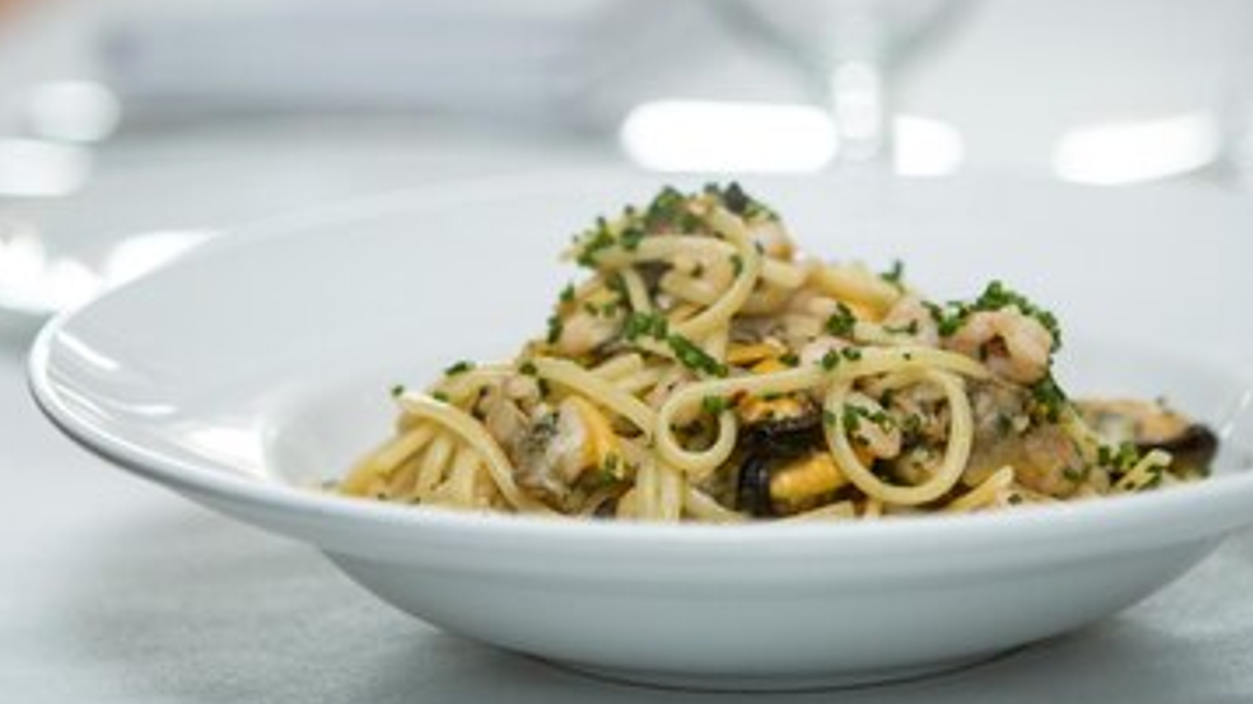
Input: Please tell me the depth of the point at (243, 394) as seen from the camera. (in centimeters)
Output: I'd say 102.1 centimeters.
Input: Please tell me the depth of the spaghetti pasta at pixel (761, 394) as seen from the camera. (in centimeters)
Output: I'd say 96.4 centimeters.
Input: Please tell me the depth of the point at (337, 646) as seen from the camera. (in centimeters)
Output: I'd say 97.7 centimeters.
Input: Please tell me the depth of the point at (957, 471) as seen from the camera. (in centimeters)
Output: I'd say 95.8 centimeters.
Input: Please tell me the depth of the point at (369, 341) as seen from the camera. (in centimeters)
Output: I'd say 105.7 centimeters.
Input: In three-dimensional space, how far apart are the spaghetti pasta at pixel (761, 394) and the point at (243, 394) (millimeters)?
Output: 111 millimeters
